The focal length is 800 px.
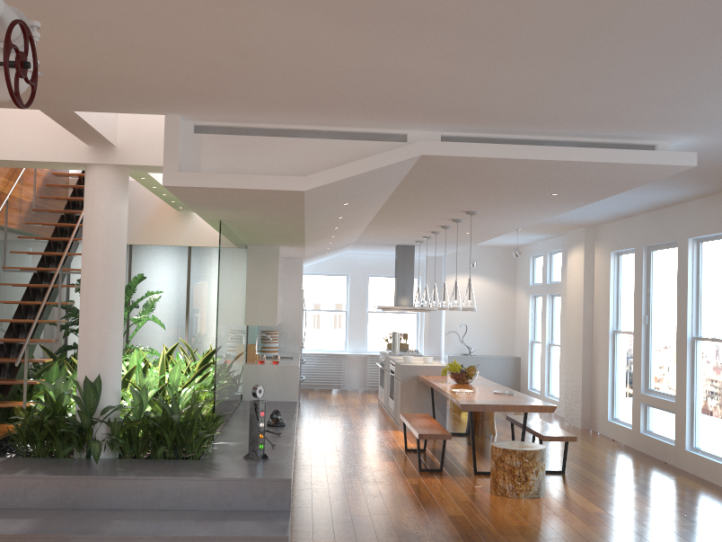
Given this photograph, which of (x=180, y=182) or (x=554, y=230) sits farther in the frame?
(x=554, y=230)

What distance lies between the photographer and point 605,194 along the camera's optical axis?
6533 mm

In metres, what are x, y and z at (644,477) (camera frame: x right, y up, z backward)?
(2.70, -1.97, -7.56)

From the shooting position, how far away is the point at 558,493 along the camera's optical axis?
269 inches

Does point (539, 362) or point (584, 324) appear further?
point (539, 362)

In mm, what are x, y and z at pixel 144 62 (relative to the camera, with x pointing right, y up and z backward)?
(-1052, 1010, -3876)

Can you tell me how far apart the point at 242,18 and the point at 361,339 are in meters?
11.9

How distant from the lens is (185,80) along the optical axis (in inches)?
164

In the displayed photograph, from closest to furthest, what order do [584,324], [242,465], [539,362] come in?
1. [242,465]
2. [584,324]
3. [539,362]

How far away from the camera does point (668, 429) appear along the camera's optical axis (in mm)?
8516

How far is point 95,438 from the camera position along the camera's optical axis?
5.90m

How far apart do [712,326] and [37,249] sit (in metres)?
7.48

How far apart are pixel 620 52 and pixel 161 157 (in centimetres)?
367

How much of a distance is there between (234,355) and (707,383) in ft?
15.8

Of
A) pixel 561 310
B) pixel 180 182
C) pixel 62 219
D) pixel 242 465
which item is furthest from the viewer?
pixel 561 310

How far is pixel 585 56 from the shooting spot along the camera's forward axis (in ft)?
11.8

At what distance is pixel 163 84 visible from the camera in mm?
4249

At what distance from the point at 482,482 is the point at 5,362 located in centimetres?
431

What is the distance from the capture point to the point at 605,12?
306 centimetres

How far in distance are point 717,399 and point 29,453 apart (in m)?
6.11

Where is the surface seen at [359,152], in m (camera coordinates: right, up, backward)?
(-0.01, 0.77, -5.16)

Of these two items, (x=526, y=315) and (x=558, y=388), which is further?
(x=526, y=315)

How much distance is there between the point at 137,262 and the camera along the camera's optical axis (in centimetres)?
1032
